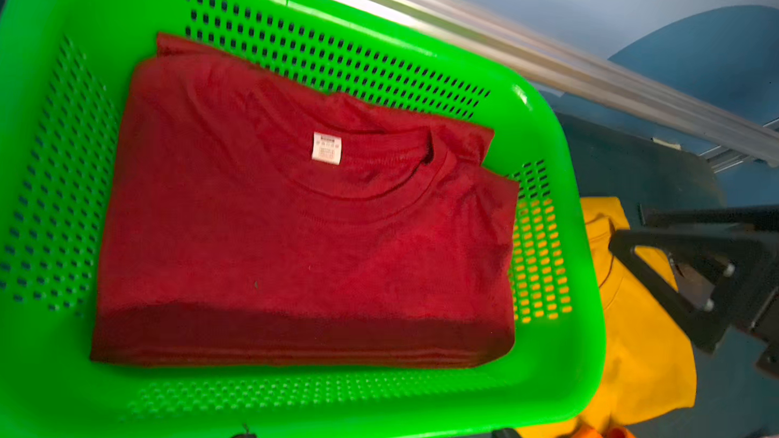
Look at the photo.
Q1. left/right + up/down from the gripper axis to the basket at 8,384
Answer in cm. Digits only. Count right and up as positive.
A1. -14.6, -3.0

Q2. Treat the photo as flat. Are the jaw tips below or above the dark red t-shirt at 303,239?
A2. below

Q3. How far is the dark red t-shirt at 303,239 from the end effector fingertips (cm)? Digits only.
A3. 17.6

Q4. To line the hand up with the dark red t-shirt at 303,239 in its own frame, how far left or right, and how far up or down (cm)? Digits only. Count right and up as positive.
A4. -5.4, -4.3

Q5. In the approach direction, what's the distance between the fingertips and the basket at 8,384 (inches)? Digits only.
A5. 1.4

